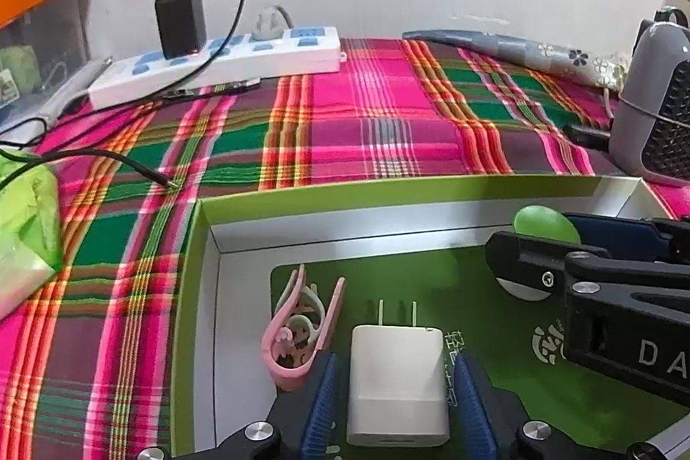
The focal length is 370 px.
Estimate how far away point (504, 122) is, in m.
0.27
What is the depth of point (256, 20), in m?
0.43
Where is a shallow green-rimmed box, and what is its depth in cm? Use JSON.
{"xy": [196, 276], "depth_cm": 12.8}
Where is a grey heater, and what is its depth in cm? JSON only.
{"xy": [678, 113], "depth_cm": 19.3}
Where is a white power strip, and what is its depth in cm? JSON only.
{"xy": [226, 65], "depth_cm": 27.0}
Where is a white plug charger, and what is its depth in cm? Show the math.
Position in the image: (398, 385)
Opposite edges: (349, 373), (444, 375)
Span in pixels = sqrt((444 - 349)^2 + (375 - 373)^2) = 95 px
Real span: about 3.1 cm
Distance from the camera = focal length * real span / span in pixels = 370 * 3.1 / 95 = 12.1 cm
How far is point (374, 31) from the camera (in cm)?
47.8
